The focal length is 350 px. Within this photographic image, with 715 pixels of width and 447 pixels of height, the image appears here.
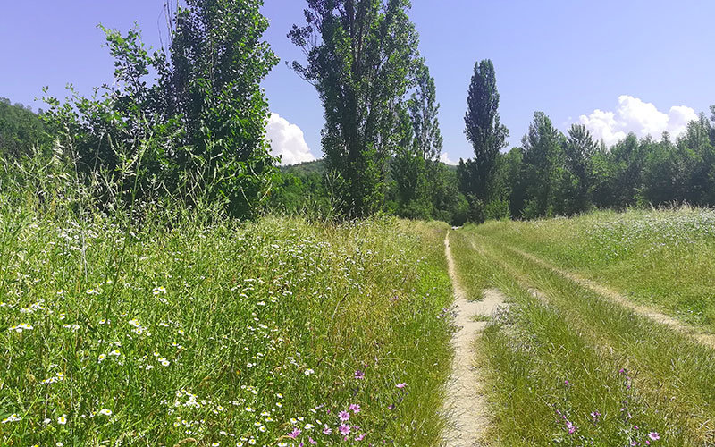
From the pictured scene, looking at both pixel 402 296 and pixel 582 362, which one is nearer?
pixel 582 362

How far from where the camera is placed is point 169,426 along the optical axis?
65.0 inches

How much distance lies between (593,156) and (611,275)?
39.1 m

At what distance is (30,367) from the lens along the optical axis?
1725mm

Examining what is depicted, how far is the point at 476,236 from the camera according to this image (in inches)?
906

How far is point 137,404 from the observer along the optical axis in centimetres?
170

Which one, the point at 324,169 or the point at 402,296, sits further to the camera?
the point at 324,169

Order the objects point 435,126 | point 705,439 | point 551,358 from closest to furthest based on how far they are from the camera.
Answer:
1. point 705,439
2. point 551,358
3. point 435,126

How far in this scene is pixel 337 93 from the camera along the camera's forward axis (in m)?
12.1

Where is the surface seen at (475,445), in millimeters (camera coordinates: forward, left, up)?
(2369, -795, -1492)

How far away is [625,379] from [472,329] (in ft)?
7.19

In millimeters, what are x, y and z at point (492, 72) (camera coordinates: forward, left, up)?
(33438, -12835, 14275)

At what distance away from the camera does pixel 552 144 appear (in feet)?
126

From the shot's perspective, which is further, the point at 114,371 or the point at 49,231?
the point at 49,231

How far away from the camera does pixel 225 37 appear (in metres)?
6.71

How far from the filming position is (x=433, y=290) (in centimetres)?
632

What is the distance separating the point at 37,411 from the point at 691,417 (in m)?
3.76

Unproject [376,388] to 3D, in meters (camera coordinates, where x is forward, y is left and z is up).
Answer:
(2.67, -0.15, -1.25)

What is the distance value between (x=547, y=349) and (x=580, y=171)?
40.0 m

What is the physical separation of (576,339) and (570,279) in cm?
451

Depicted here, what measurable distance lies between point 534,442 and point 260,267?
256 centimetres

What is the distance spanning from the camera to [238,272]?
10.5ft

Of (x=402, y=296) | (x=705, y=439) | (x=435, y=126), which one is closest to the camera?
(x=705, y=439)
